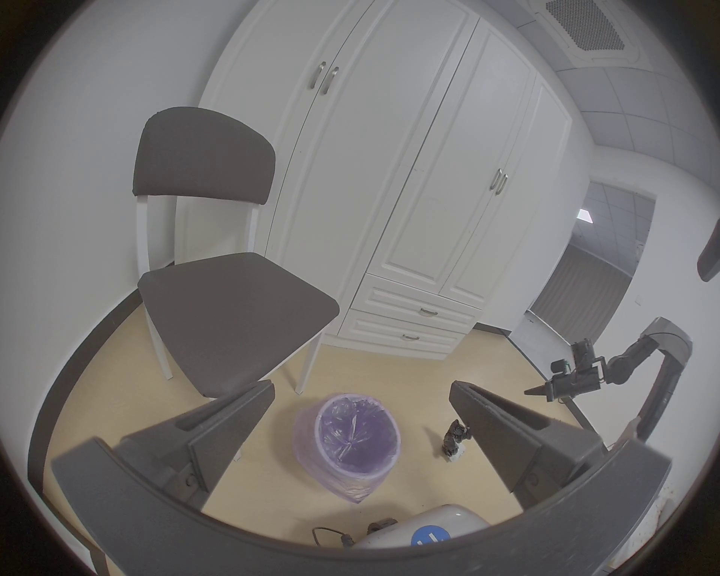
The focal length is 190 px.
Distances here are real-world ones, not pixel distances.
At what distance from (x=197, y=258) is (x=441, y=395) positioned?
4.419 ft

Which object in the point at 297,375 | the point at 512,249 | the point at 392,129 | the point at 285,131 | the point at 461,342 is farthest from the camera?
the point at 461,342

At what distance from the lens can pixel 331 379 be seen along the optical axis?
31.79 inches

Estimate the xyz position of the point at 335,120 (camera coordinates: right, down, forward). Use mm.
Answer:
(-76, -545, 507)

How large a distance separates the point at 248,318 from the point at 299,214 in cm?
44.2

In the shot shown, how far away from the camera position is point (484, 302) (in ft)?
3.363

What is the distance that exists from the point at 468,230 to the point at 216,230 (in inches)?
40.52

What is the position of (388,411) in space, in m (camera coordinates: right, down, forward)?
(0.082, 0.351, 0.494)

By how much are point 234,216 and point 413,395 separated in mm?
1108

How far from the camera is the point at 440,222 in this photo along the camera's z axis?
2.446 ft

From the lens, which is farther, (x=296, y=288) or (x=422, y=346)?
(x=422, y=346)

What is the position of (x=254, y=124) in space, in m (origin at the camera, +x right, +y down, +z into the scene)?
(-0.340, -0.531, 0.463)

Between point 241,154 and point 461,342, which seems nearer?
point 241,154

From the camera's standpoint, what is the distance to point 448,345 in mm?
1155

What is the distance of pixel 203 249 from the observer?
620 mm

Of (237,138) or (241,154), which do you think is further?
(241,154)

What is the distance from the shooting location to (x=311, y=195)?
2.037 feet

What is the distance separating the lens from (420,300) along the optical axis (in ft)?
3.018

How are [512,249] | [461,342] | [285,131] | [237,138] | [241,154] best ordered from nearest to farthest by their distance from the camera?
[237,138], [241,154], [285,131], [512,249], [461,342]

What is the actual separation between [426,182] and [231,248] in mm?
778

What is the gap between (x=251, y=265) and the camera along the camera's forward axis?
20.05 inches

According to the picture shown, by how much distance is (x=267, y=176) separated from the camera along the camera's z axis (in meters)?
0.502

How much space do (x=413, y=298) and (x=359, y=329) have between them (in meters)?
0.305
